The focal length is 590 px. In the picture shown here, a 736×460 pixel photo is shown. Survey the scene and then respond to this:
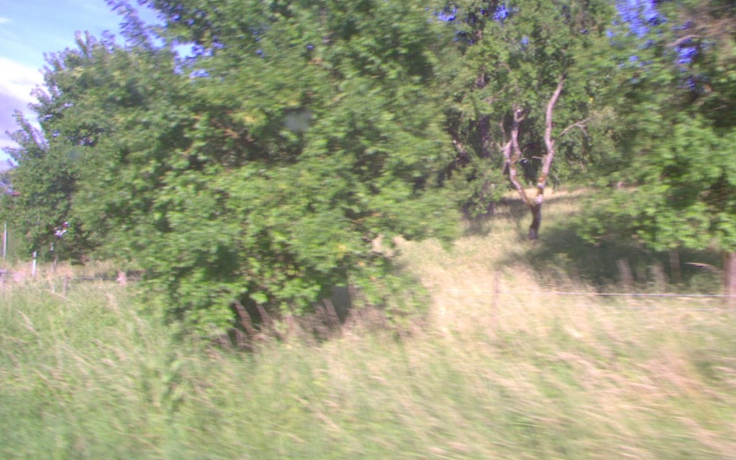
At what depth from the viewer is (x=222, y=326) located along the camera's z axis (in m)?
6.44

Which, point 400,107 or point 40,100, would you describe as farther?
point 40,100

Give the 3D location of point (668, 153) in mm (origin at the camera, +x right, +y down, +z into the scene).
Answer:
(4887, -1209, 9173)

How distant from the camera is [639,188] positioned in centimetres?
936

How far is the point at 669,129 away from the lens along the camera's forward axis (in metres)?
9.80

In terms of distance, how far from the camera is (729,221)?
8650 millimetres

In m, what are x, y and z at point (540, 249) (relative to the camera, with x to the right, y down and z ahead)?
(5.18, 0.55, 17.36)

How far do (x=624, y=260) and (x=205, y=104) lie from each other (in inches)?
441

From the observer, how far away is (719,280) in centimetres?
1138

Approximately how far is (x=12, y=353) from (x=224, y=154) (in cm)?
352

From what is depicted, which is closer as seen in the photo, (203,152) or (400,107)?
(400,107)

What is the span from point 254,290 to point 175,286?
3.50 feet

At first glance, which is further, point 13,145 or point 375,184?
point 13,145

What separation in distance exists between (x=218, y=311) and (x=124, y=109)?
245 centimetres

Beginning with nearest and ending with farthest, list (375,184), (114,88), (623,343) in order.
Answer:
(623,343)
(114,88)
(375,184)

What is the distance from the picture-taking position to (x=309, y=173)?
6705 millimetres

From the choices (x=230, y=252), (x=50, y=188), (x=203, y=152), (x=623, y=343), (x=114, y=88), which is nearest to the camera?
(x=623, y=343)

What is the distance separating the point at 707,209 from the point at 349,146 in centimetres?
600

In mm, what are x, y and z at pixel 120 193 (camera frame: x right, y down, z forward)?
(-2875, -413, 7421)

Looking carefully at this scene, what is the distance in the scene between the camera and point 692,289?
11.0 m

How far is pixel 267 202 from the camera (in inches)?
277

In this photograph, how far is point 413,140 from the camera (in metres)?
6.92

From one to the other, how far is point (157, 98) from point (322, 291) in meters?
2.99
